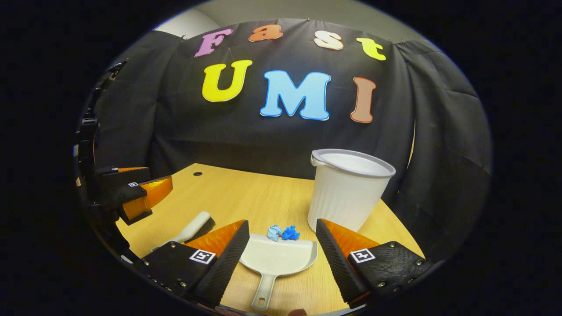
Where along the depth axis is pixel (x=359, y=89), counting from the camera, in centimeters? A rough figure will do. 55 cm
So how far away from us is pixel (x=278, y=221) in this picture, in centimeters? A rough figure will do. 38 cm
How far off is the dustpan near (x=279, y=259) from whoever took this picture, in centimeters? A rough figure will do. 24 cm
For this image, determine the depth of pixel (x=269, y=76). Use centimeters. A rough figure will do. 59 cm
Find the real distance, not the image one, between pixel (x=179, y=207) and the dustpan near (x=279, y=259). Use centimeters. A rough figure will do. 36 cm
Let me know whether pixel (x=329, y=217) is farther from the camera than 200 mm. Yep
